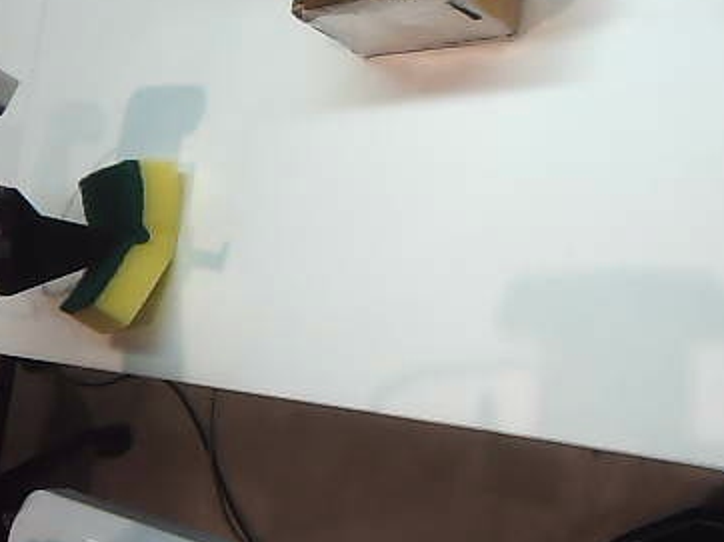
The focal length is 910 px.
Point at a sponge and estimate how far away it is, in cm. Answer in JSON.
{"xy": [135, 199], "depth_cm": 53.9}
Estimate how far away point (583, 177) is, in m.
0.378
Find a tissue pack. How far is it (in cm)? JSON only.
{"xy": [449, 3], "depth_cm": 38.5}
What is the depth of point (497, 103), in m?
0.413
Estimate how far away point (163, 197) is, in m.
0.547
